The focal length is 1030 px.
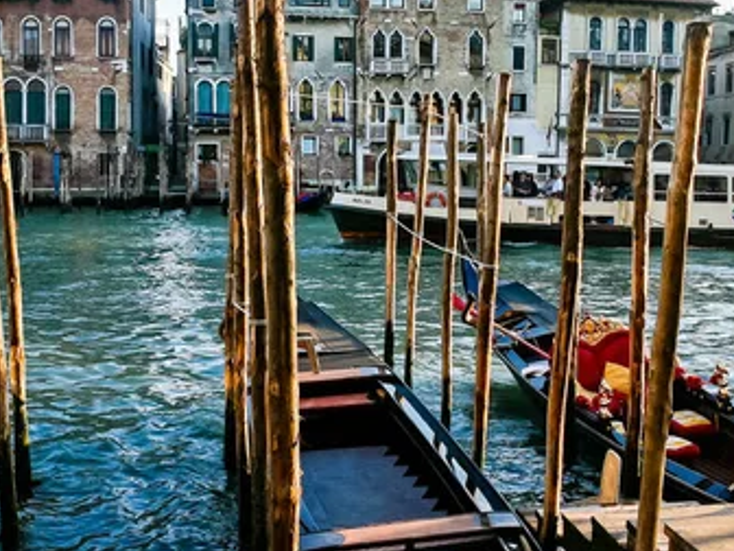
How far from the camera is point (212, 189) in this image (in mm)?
35663

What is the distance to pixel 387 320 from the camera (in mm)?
10012

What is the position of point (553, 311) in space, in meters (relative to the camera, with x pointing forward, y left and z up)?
(10.47, -1.89, -0.37)

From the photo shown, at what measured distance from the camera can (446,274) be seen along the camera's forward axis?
8.03 meters

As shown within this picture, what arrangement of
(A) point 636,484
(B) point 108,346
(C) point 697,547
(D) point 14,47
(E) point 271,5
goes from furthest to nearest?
(D) point 14,47 > (B) point 108,346 > (A) point 636,484 > (C) point 697,547 > (E) point 271,5

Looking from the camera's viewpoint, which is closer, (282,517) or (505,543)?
(282,517)

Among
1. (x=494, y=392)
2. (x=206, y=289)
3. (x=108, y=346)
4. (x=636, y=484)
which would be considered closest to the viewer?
(x=636, y=484)

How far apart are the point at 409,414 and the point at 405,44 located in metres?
28.3

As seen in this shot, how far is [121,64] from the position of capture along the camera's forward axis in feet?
109

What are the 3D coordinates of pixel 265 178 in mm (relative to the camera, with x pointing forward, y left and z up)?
(3547, 348, 333)

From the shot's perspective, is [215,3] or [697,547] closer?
[697,547]

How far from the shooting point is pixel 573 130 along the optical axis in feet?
18.7

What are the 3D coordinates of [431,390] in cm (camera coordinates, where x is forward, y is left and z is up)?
(1002, -63, -111)

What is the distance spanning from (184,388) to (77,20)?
25.9 m

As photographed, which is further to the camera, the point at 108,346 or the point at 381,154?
the point at 381,154

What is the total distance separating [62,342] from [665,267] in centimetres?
931

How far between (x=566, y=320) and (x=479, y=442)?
49.3 inches

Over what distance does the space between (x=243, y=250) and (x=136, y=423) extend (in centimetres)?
322

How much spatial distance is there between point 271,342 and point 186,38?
1242 inches

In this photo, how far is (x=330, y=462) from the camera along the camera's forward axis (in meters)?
6.09

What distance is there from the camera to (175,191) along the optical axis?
36.2 meters

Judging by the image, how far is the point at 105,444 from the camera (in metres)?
8.02

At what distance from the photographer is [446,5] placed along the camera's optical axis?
33100mm
